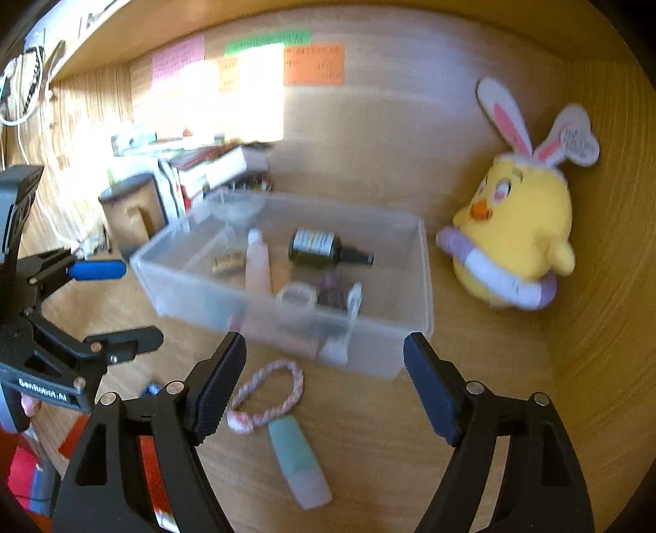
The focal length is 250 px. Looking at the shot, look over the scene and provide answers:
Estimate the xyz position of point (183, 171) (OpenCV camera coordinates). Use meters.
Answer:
(-0.201, -0.143, 0.304)

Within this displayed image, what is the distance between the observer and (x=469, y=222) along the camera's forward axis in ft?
0.797

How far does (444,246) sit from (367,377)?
0.526 feet

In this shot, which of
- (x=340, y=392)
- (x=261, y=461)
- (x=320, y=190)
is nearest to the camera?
(x=261, y=461)

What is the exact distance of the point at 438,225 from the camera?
360 mm

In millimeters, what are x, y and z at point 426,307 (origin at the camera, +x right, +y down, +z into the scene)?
(71, 25, 163)

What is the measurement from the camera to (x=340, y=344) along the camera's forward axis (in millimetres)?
176

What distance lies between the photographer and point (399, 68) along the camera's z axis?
237 mm

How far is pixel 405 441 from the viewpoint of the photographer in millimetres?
152

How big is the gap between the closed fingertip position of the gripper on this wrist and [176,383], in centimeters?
7.9

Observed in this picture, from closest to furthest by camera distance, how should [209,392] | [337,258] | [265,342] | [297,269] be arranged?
1. [209,392]
2. [265,342]
3. [337,258]
4. [297,269]

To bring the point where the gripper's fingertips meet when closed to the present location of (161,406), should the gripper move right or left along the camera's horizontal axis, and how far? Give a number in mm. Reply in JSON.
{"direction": "left", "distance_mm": 51}

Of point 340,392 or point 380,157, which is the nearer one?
point 340,392

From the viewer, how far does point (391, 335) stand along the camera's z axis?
0.153 meters

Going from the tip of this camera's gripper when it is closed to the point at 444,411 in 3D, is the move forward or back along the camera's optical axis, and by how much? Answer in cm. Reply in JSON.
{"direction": "back", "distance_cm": 6.5}

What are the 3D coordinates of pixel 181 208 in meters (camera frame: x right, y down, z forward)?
(-0.220, -0.098, 0.340)

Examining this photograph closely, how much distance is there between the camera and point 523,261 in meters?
0.186

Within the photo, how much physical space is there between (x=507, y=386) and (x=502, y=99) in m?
0.319

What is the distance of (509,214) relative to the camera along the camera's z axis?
19.1cm

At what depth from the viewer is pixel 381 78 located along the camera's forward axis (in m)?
0.254

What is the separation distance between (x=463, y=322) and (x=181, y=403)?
268mm

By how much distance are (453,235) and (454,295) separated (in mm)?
77

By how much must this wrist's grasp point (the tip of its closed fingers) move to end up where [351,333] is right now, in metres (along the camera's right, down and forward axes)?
(0.017, 0.004, 0.033)

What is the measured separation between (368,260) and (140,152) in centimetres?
38.7

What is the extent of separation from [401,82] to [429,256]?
0.797 feet

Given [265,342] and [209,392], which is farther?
[265,342]

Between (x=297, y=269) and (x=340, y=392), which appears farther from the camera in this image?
(x=297, y=269)
